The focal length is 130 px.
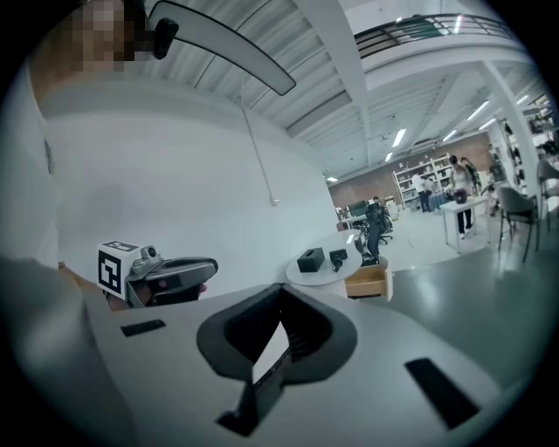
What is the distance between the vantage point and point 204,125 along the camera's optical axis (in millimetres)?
813

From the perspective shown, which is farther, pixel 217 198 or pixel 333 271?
pixel 217 198

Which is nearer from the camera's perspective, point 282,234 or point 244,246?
point 244,246

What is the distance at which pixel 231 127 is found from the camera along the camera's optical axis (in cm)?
102.0

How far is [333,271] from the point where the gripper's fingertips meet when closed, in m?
0.705

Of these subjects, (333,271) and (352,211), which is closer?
(333,271)

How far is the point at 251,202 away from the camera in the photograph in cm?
100.3

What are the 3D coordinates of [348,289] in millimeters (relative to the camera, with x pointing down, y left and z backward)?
(430, -425, -726)

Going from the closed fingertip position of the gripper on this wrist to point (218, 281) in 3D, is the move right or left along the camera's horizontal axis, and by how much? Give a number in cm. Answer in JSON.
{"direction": "left", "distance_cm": 34.4}

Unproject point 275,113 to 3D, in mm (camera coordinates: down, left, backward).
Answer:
(-1515, 86, -1527)

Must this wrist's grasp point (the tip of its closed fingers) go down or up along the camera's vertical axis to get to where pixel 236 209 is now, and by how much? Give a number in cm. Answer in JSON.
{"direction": "up", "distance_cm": 14.0}

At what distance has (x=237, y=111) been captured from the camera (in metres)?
1.139

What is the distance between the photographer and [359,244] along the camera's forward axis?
2.148m

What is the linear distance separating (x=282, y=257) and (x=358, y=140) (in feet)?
12.240

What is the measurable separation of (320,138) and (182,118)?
2713 mm

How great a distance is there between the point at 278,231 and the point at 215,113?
1235mm

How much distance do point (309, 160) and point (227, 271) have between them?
7.803 feet

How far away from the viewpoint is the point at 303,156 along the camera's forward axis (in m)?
2.163

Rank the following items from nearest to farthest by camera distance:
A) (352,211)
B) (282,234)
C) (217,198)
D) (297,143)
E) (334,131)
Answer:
(217,198), (282,234), (297,143), (334,131), (352,211)

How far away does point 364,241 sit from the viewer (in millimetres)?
2277

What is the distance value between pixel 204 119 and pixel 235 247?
105.5cm

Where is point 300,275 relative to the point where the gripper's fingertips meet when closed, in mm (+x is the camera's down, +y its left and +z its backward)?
(290, -129, -689)

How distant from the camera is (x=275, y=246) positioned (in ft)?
3.528

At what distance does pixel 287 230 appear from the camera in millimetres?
1260

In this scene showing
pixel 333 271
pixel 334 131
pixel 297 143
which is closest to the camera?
pixel 333 271

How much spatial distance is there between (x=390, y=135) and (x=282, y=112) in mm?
3635

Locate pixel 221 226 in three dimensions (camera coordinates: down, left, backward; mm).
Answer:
(30, 369, -764)
